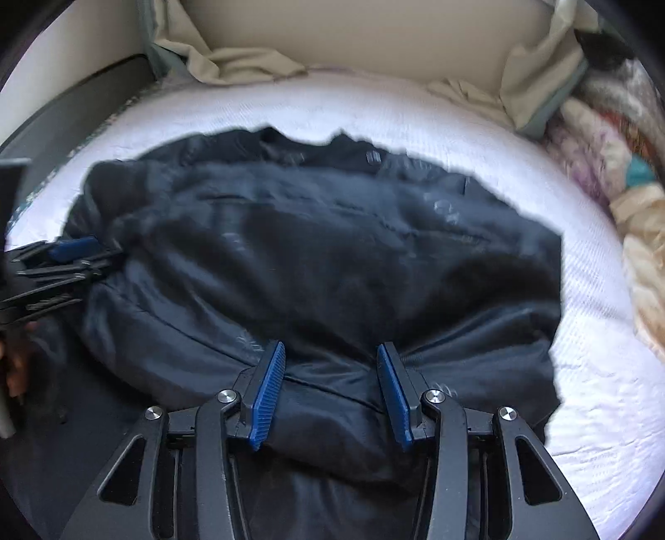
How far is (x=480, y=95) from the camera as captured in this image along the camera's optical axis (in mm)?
460

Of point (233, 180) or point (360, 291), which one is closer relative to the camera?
point (360, 291)

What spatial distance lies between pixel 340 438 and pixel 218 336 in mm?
73

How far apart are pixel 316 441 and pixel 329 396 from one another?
2.2cm

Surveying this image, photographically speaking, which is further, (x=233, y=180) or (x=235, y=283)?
(x=233, y=180)

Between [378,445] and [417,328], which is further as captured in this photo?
[417,328]

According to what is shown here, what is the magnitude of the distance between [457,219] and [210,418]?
0.15 meters

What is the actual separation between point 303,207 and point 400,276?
6.4 cm

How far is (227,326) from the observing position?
0.12 m

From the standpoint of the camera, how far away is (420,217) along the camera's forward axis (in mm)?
133

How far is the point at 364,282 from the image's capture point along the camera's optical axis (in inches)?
4.77

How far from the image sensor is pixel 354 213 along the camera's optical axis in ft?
0.44

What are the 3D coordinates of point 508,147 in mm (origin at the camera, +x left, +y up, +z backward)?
(-336, 256, -343)

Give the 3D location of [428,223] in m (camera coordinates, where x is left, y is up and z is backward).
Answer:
(-0.054, 0.033, -0.131)

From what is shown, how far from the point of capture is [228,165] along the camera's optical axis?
186 mm

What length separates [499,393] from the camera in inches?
3.62

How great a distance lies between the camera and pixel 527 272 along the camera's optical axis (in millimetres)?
111
